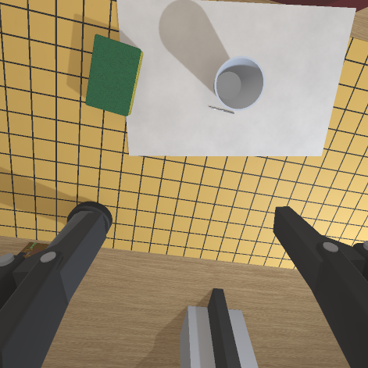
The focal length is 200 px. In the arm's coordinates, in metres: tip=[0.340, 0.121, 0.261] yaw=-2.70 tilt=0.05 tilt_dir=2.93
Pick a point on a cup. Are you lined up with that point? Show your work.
Cup: pixel (239, 83)
Spot straight below the gripper: (180, 126)
Gap right in the image: about 0.113 m
Gap up in the image: about 0.078 m
Image right, in the arm's axes = (cos(yaw), sin(yaw)) = (cos(-2.70), sin(-2.70)) = (-0.904, -0.427)
Image up, in the arm's axes = (-sin(yaw), cos(yaw)) = (0.427, -0.904)
Move = gap right * image right + gap up * image up = 0.113 * (-0.904, -0.427) + 0.078 * (0.427, -0.904) = (-0.069, -0.119) m
New position = tip + move = (0.340, 0.121) + (-0.069, -0.119) = (0.271, 0.002) m
Distance to move = sqrt((-0.069)^2 + (-0.119)^2) = 0.138 m
Lined up (within 0.02 m)? 0.138 >= 0.02, so no
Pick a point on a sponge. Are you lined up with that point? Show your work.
Sponge: pixel (113, 76)
Spot straight below the gripper: (180, 126)
Gap right in the image: about -0.109 m
Gap up in the image: about 0.093 m
Image right, in the arm's axes = (cos(yaw), sin(yaw)) = (cos(-2.70), sin(-2.70)) = (-0.904, -0.427)
Image up, in the arm's axes = (-sin(yaw), cos(yaw)) = (0.427, -0.904)
Move = gap right * image right + gap up * image up = -0.109 * (-0.904, -0.427) + 0.093 * (0.427, -0.904) = (0.138, -0.038) m
New position = tip + move = (0.340, 0.121) + (0.138, -0.038) = (0.478, 0.083) m
Distance to move = sqrt(0.138^2 + (-0.038)^2) = 0.143 m
Lined up (within 0.02 m)? 0.143 >= 0.02, so no
